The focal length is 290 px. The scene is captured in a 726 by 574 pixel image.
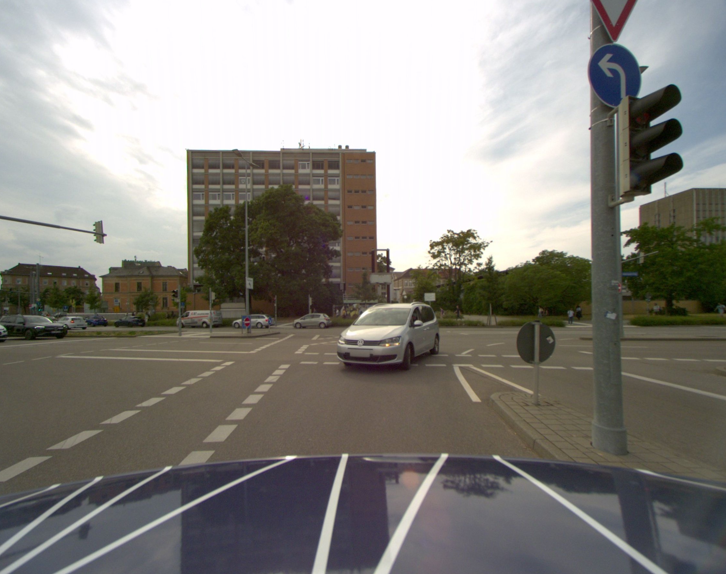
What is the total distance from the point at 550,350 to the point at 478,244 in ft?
195

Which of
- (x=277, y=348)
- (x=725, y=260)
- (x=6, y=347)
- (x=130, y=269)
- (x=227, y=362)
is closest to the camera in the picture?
(x=227, y=362)

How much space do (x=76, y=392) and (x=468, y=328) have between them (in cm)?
2573

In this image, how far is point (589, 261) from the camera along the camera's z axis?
106 feet

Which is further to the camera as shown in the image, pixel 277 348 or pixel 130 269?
pixel 130 269

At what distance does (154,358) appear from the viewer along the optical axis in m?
9.83

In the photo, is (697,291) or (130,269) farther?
(130,269)

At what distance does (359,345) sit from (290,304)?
3974 cm

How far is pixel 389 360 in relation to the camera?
6.83 metres

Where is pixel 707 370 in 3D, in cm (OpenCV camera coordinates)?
(851, 210, 774)

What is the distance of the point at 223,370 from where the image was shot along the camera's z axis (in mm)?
7873

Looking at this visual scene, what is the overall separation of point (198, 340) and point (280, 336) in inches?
199

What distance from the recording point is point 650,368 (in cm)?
797

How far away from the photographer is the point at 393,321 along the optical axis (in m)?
9.79

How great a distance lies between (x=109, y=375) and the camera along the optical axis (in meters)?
7.36

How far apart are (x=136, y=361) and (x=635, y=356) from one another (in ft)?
54.0

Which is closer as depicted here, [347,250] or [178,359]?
[178,359]

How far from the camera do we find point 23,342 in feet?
54.6

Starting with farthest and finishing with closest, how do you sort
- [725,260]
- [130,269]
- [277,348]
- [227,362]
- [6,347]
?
[130,269], [725,260], [6,347], [277,348], [227,362]

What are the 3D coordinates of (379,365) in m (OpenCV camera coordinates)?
(0.37, 1.84, 6.76)

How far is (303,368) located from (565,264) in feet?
114

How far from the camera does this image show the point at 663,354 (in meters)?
10.5

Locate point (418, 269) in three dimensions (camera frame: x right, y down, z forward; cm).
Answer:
(1232, -373, 6843)
